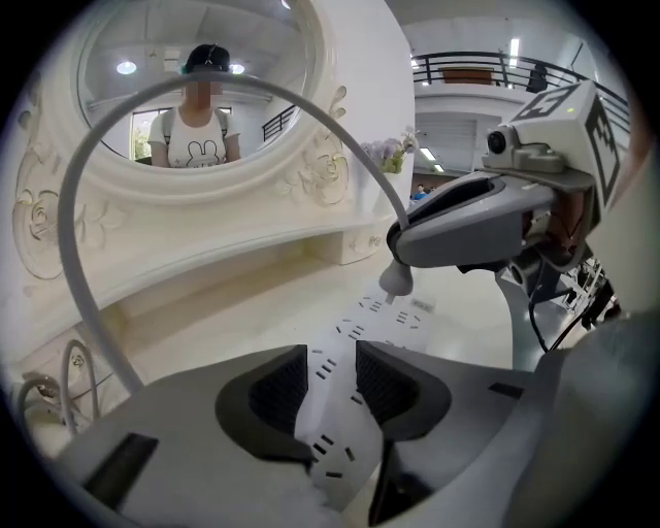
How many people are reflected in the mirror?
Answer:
One person
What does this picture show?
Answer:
Grippers work over a white vanity table with an ornate mirror, one of them holding a grey cable above a white power strip, while a person in a cap is reflected in the mirror.
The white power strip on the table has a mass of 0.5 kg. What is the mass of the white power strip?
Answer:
The white power strip has a mass of 0.5 kg.
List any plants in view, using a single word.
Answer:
Flowers
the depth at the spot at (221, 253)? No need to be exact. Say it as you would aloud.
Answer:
five inches
